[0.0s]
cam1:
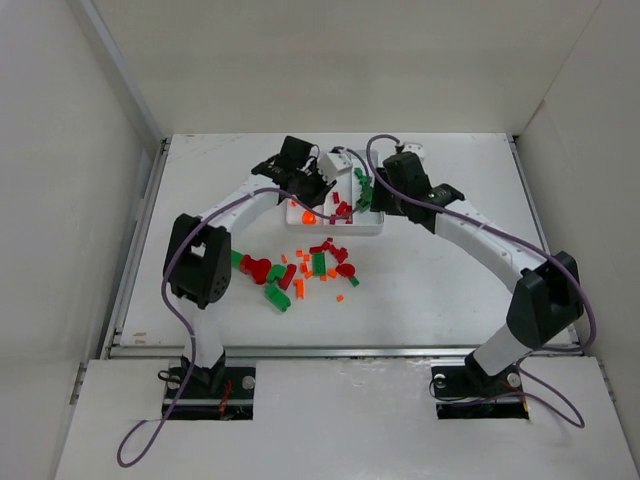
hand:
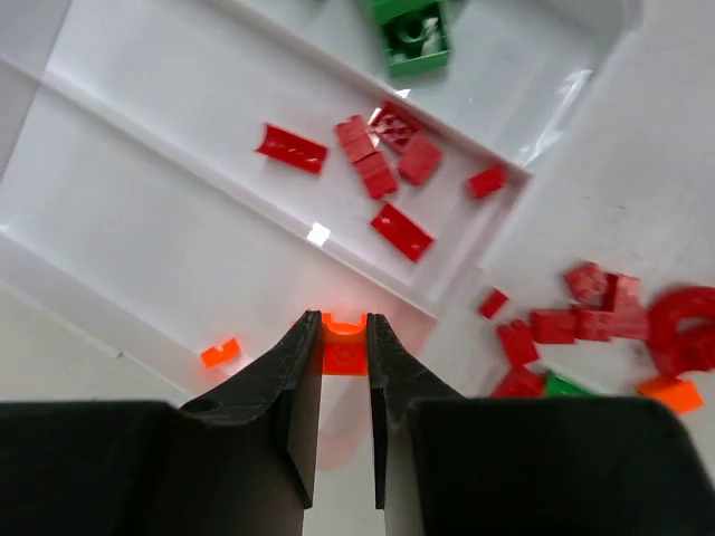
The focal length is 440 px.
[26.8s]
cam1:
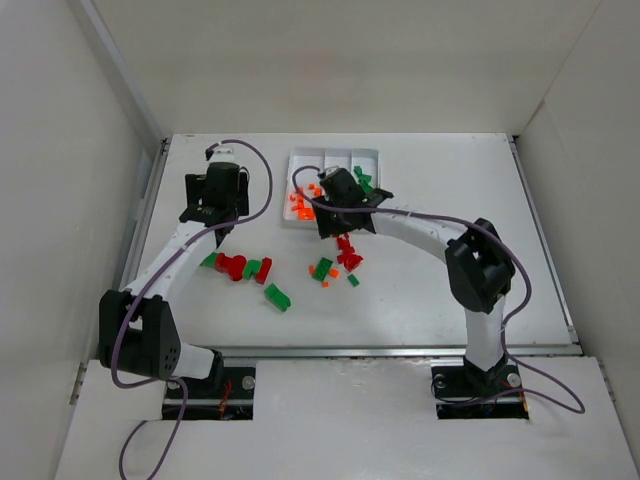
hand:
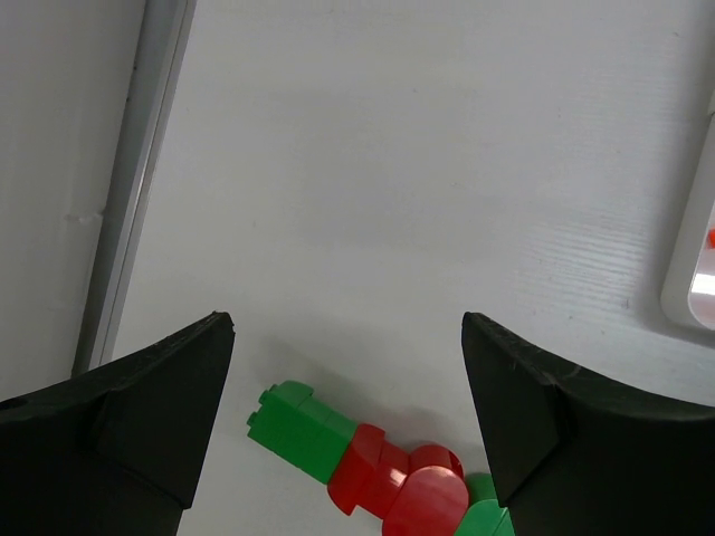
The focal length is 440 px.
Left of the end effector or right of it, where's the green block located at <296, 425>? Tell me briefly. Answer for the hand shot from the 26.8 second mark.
Left.
